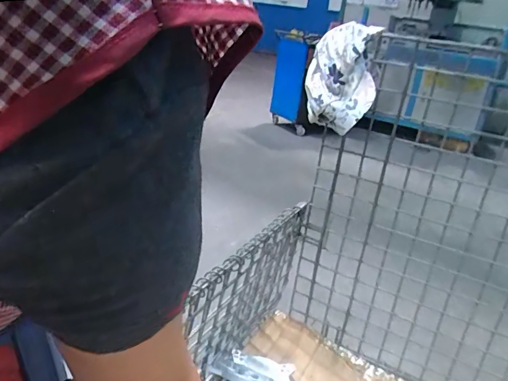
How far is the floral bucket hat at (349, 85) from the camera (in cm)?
84.0
